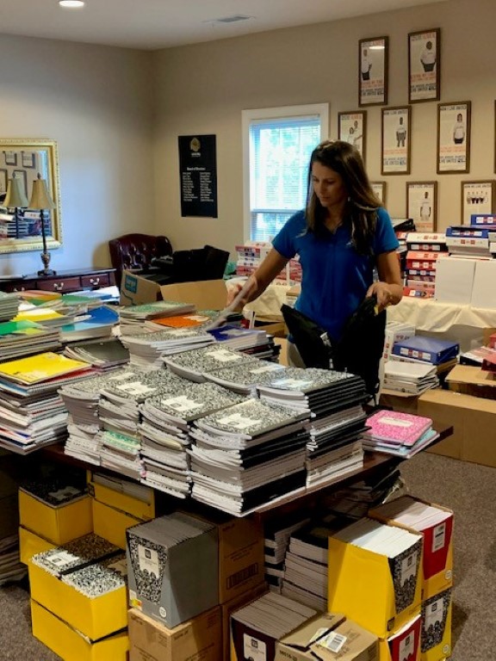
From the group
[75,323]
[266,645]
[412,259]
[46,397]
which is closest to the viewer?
[266,645]

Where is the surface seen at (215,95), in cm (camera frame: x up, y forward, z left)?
(217, 698, 30)

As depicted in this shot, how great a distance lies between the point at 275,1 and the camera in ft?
17.5

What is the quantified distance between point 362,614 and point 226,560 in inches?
15.6

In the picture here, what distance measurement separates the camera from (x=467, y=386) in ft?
14.1

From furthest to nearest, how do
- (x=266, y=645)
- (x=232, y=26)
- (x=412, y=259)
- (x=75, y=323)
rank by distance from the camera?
(x=232, y=26) > (x=412, y=259) > (x=75, y=323) > (x=266, y=645)

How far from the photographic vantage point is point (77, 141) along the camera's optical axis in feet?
22.8

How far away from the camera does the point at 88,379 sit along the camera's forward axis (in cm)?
238

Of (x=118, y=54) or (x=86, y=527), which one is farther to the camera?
(x=118, y=54)

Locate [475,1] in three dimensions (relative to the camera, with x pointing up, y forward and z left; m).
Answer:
(2.30, 5.26, -1.59)

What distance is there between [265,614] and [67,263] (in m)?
5.42

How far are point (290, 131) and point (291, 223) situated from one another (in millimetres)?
3988

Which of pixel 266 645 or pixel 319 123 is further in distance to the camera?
pixel 319 123

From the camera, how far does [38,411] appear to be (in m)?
2.36

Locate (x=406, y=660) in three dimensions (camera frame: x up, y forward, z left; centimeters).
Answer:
(-91, 206, -44)

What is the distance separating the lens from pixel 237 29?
6.37 meters

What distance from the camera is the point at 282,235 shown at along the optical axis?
111 inches

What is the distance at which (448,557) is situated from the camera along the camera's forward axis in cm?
227

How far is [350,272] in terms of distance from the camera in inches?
104

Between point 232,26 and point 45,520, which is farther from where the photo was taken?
point 232,26

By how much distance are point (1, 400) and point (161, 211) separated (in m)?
5.49

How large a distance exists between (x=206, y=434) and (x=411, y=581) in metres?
0.71

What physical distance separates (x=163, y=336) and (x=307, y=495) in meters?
0.84
